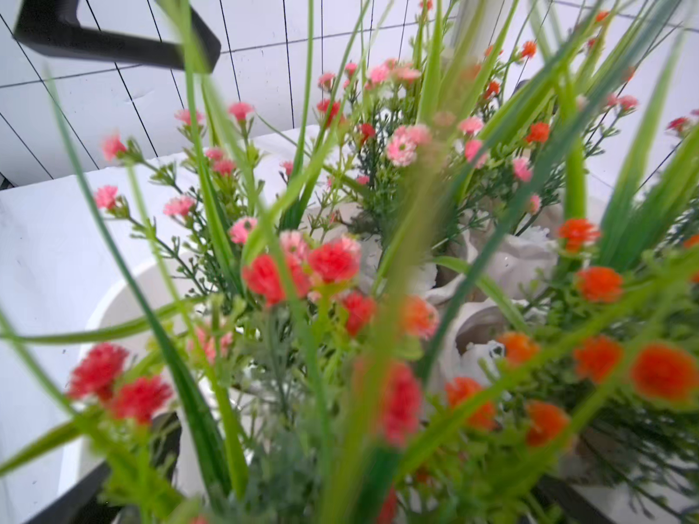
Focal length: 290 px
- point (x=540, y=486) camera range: 2.7 in
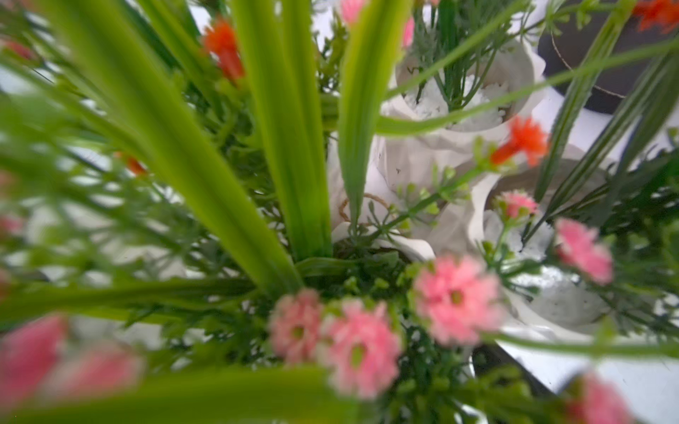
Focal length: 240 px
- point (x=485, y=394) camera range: 3.0 in
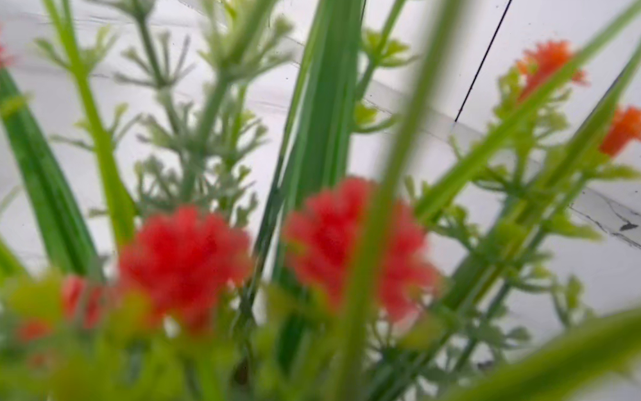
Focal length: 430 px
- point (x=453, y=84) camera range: 10.5 in
